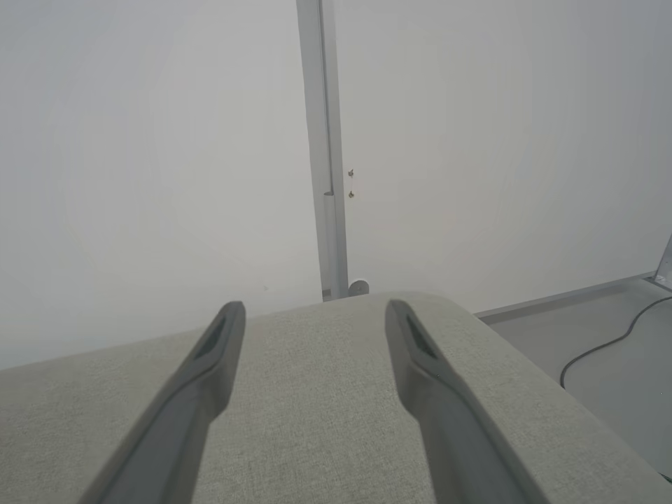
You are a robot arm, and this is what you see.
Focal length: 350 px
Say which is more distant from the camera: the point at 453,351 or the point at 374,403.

The point at 453,351

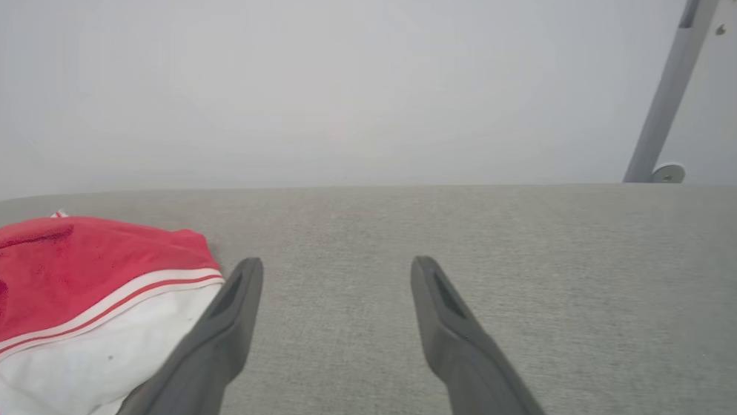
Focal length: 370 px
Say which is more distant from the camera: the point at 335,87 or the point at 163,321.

The point at 335,87

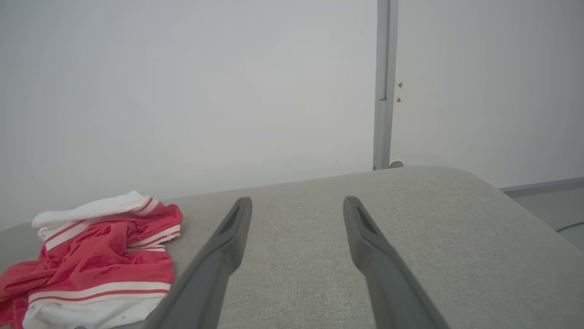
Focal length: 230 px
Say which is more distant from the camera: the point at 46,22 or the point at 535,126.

The point at 535,126

